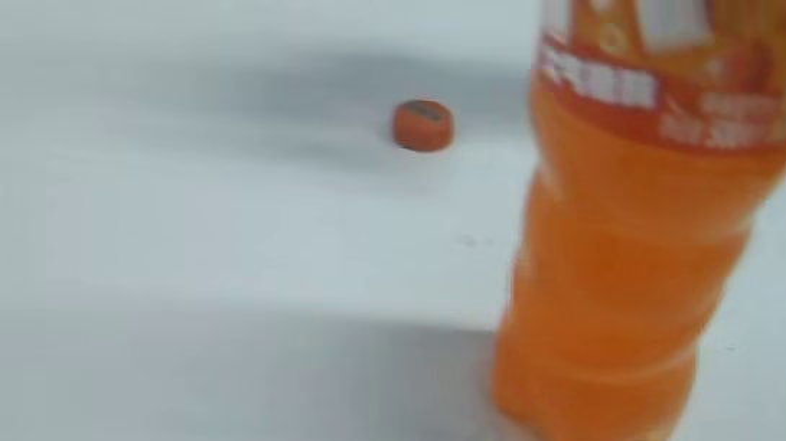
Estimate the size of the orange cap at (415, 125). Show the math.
True span: about 2.9 cm
Opposite edges: (393, 125), (453, 125)
Span in the image = 453 - 393 = 60 px
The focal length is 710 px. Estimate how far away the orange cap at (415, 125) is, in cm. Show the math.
Depth = focal length * true span / span in the image = 710 * 2.9 / 60 = 34.3 cm
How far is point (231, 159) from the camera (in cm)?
31.7
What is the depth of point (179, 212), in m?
0.29
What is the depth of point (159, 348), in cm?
23.6
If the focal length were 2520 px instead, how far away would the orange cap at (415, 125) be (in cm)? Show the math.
Depth = focal length * true span / span in the image = 2520 * 2.9 / 60 = 121.8 cm
